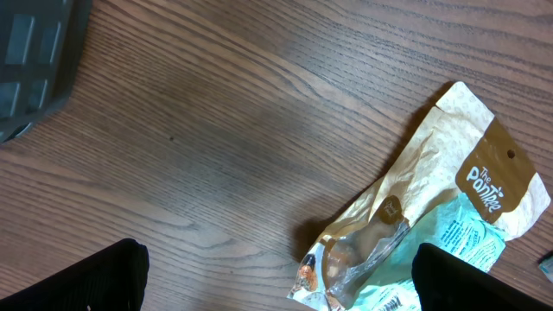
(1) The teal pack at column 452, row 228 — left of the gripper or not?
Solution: no
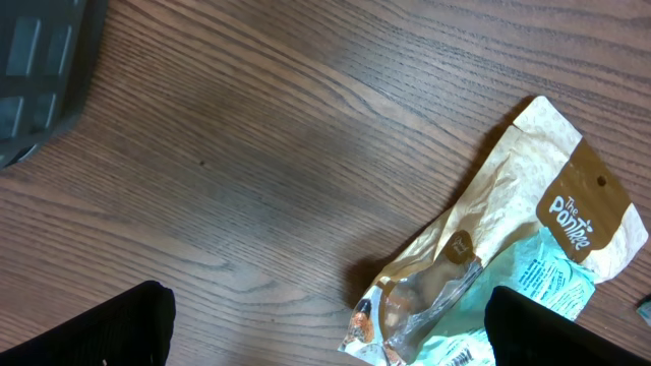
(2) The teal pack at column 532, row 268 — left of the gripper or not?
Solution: no
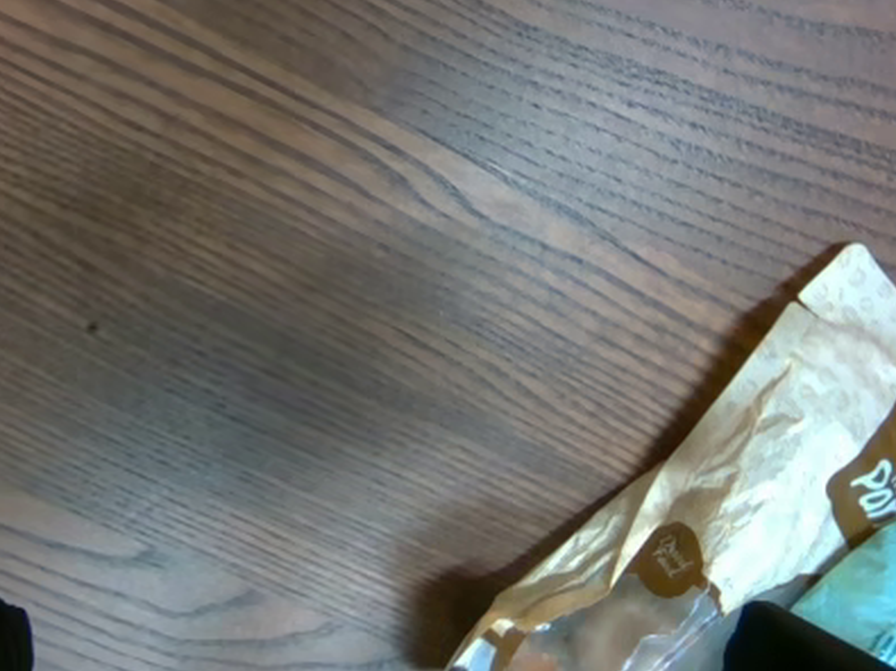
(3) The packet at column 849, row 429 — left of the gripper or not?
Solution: no
